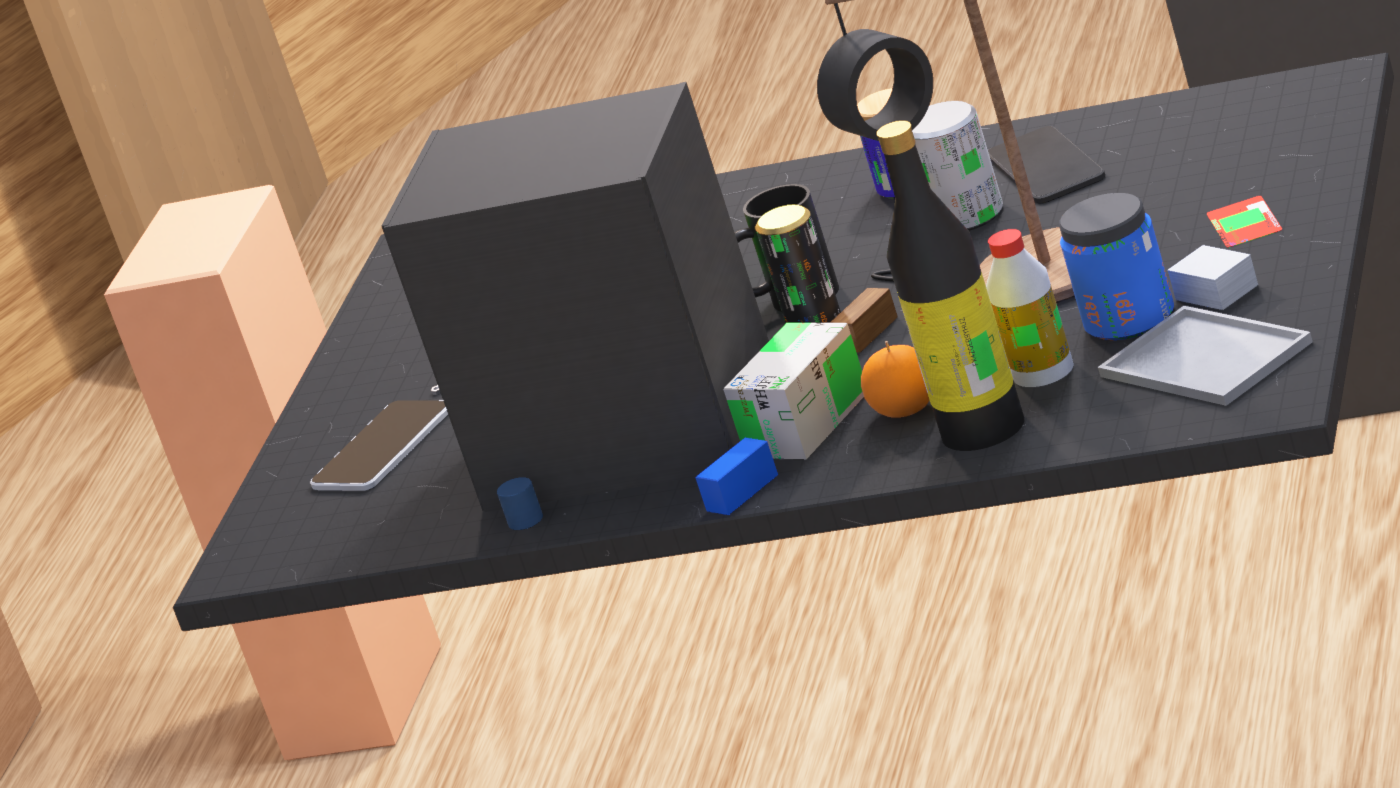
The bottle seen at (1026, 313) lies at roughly 4.12 metres from the camera.
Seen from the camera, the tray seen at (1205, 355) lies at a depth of 4.10 metres.
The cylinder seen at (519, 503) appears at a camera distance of 4.18 metres.
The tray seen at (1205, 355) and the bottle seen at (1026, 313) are 0.16 metres apart.
